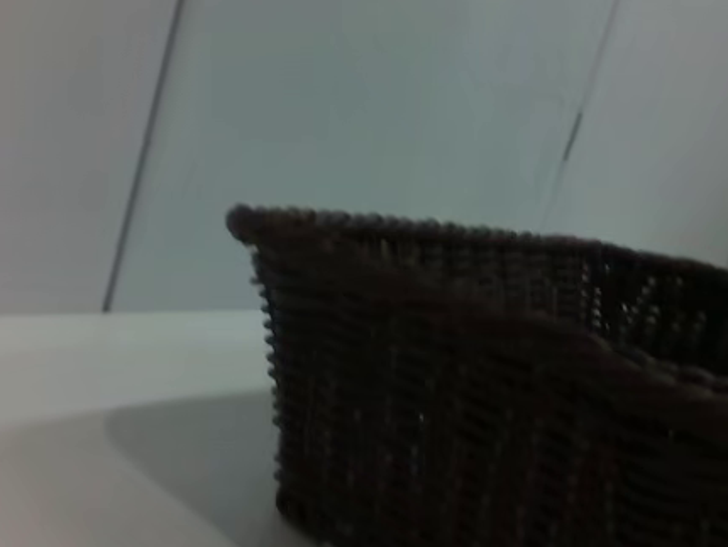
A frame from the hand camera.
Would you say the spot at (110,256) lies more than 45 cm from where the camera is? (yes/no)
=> yes
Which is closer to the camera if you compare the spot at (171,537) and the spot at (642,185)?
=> the spot at (171,537)
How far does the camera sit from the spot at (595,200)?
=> approx. 81.7 cm
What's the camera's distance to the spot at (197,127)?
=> approx. 55.3 cm
